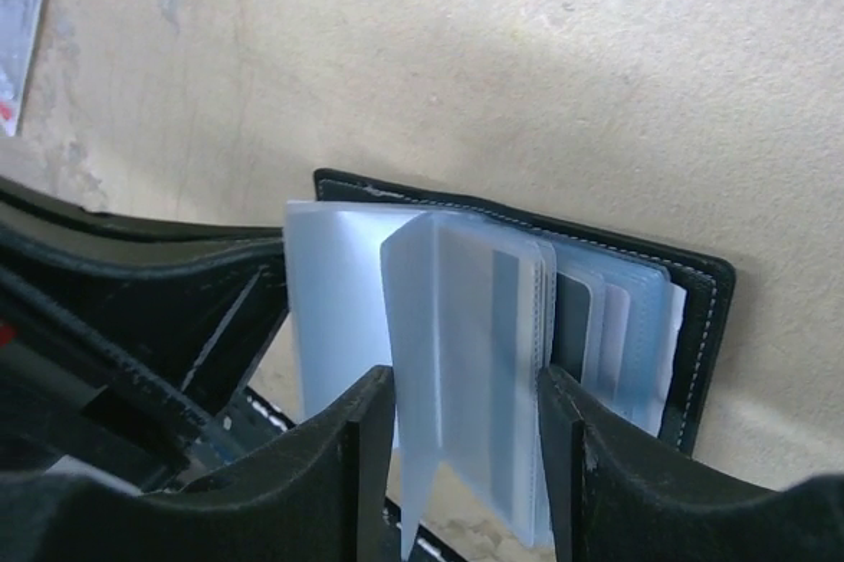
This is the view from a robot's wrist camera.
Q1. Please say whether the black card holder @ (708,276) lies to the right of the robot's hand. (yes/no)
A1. Yes

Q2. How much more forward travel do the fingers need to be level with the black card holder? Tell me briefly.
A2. About 15 millimeters.

